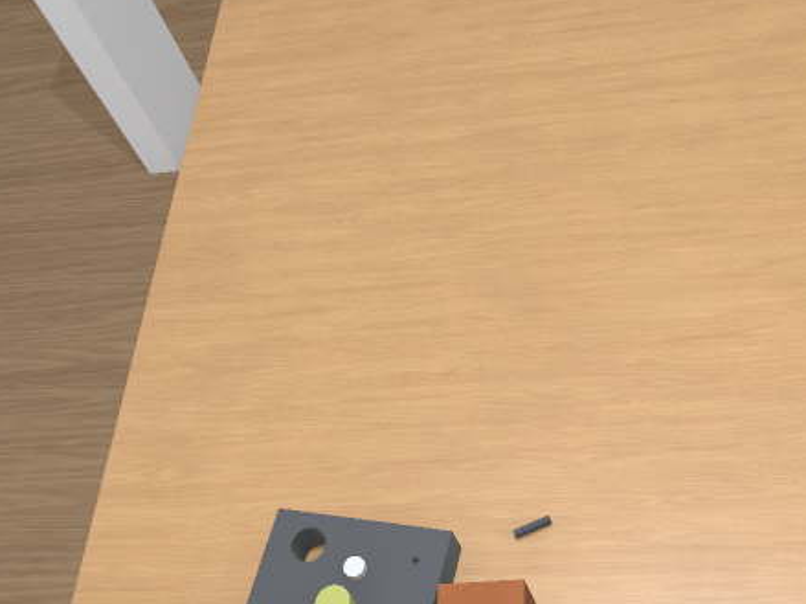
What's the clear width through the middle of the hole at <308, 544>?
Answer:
3.2 cm.
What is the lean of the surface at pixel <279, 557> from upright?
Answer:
90°.
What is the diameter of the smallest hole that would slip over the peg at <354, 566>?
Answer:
1.9 cm.
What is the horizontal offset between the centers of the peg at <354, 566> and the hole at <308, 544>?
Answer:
5.3 cm.
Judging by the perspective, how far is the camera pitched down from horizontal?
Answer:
52°.
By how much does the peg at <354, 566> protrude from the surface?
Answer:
0.8 cm.
